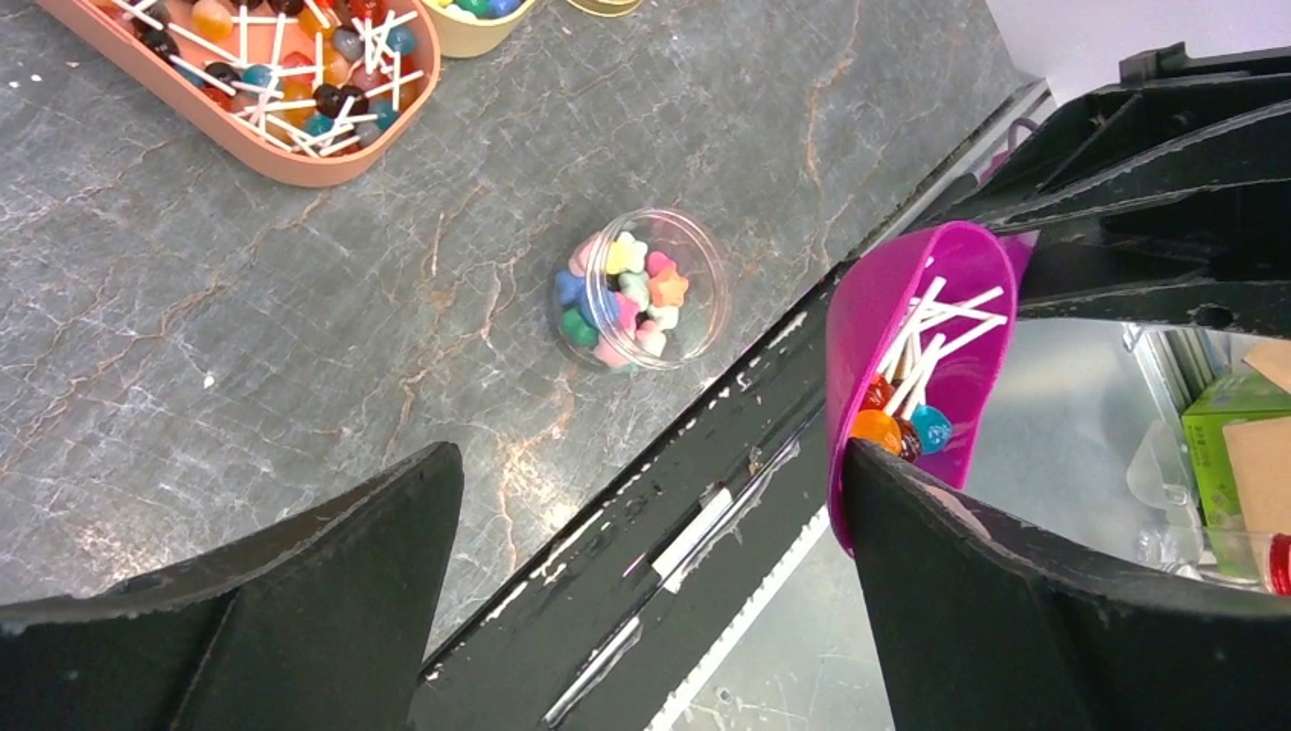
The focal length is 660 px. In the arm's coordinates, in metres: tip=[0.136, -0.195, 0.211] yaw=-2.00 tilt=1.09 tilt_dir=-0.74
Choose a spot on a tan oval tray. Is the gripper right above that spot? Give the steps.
Tan oval tray: at (293, 168)
Where the gripper would land: (434, 450)
Offset right in the picture ~ -0.071 m
Offset up in the picture ~ 0.116 m
Picture right, in the arm's axes = (cos(yaw), sin(yaw)) = (cos(-2.00), sin(-2.00)) = (-0.416, -0.909)
Picture up, in the arm's axes = (-sin(yaw), cos(yaw)) = (0.909, -0.416)
Move = offset right * picture right + offset up * picture up = -0.071 * (-0.416, -0.909) + 0.116 * (0.909, -0.416) = (0.135, 0.016) m
New position = tip + move = (0.136, -0.195) + (0.135, 0.016) = (0.271, -0.179) m
Distance to move = sqrt(0.135**2 + 0.016**2) = 0.136 m
Lined up (within 0.02 m)? 0.136 >= 0.02, so no
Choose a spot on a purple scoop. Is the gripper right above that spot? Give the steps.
Purple scoop: at (889, 274)
Where the gripper would land: (434, 450)
Offset right in the picture ~ 0.063 m
Offset up in the picture ~ 0.044 m
Picture right, in the arm's axes = (cos(yaw), sin(yaw)) = (cos(-2.00), sin(-2.00)) = (-0.416, -0.909)
Picture up, in the arm's axes = (-sin(yaw), cos(yaw)) = (0.909, -0.416)
Move = offset right * picture right + offset up * picture up = 0.063 * (-0.416, -0.909) + 0.044 * (0.909, -0.416) = (0.014, -0.076) m
New position = tip + move = (0.136, -0.195) + (0.014, -0.076) = (0.150, -0.271) m
Distance to move = sqrt(0.014**2 + (-0.076)**2) = 0.077 m
Lined up (within 0.02 m)? 0.077 >= 0.02, so no
